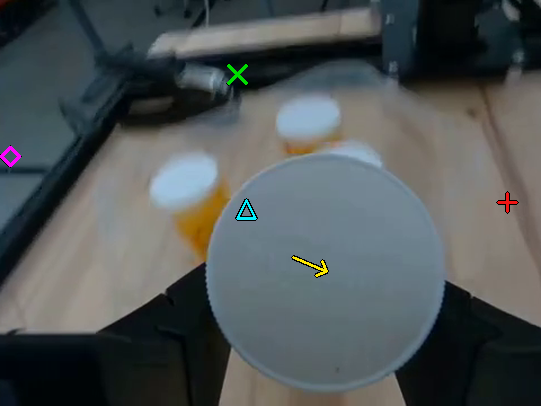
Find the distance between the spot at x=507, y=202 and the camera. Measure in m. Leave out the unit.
0.252

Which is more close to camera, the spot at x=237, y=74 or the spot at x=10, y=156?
spot at x=237, y=74

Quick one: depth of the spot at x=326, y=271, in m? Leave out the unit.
0.066

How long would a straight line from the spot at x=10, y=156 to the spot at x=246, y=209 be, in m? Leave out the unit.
2.593

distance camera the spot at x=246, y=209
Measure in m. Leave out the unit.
0.071

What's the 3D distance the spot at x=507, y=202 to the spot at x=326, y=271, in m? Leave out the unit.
0.244

